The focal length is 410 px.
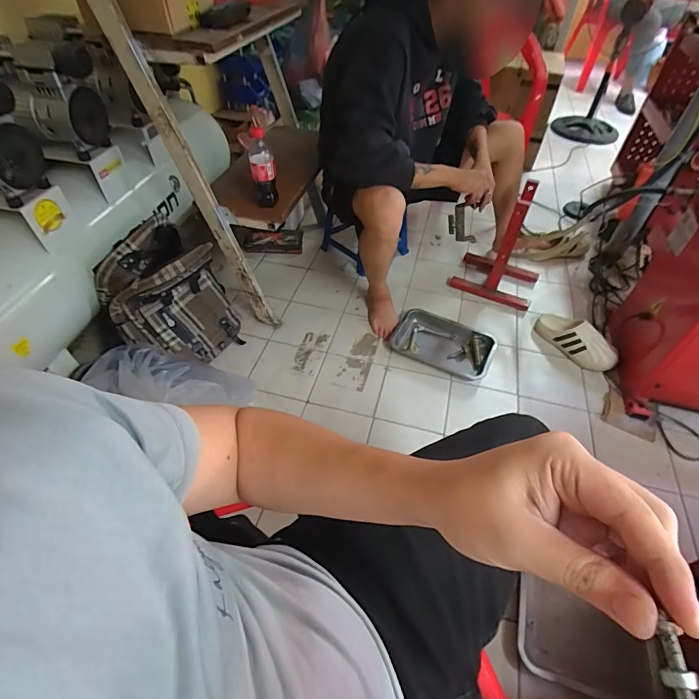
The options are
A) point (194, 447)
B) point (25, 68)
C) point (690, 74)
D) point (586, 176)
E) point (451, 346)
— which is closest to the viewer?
point (194, 447)

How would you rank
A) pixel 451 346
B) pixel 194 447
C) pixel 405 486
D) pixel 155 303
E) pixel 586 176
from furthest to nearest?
1. pixel 586 176
2. pixel 451 346
3. pixel 155 303
4. pixel 194 447
5. pixel 405 486

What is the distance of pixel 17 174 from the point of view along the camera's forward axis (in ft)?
2.549

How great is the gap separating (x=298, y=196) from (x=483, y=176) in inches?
19.52

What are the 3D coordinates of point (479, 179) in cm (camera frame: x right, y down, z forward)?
(34.1, -44.6, 108.0)

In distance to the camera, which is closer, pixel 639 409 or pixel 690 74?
pixel 639 409

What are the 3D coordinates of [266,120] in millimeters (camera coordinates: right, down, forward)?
(-338, -929, 1672)

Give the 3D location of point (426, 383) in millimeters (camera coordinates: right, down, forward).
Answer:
(228, 102, 1217)

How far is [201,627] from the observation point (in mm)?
203

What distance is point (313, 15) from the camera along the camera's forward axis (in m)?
1.643

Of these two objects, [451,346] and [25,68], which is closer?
[25,68]

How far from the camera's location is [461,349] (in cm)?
129.8

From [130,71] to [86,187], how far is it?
1.037ft

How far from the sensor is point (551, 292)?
1.481m

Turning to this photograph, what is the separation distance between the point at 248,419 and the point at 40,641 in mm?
220

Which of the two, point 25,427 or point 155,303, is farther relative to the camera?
point 155,303

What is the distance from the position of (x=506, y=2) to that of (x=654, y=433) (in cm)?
116.5

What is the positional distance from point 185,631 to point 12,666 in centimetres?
6.6

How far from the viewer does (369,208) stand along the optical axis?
3.262 feet

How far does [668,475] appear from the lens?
1.040 metres

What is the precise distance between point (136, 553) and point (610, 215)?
5.827ft

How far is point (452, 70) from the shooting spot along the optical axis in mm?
1096

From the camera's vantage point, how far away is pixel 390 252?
43.88 inches
